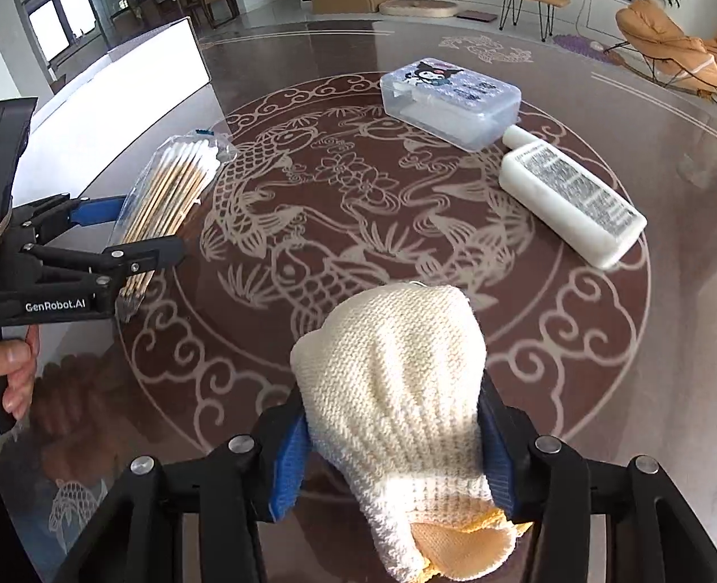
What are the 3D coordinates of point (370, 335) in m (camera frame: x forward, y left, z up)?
(0.099, -0.003, -0.012)

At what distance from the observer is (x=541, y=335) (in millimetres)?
138

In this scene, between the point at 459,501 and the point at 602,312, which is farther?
the point at 602,312

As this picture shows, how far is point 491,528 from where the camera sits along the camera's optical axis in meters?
0.088

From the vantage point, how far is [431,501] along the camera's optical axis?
3.58 inches

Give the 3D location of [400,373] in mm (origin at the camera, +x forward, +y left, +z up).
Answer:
(94, -11, -23)

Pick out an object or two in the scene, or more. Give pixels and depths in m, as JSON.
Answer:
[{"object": "white bottle", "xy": [573, 200], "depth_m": 0.155}, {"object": "cream knitted mitt", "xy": [403, 386], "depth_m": 0.093}, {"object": "cartoon label", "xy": [454, 84], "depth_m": 0.200}]

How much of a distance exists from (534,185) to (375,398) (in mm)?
144

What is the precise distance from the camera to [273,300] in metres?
0.172

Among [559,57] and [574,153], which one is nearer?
[574,153]

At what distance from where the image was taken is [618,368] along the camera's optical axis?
0.122 m

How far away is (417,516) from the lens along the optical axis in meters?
0.092

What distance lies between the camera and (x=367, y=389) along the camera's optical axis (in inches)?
3.74

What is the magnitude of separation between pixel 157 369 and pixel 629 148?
1.168 ft

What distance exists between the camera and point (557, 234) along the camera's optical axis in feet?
0.539

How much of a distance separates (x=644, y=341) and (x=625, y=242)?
0.167 ft

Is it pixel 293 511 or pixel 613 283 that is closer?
pixel 293 511

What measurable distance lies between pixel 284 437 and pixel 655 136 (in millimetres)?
350
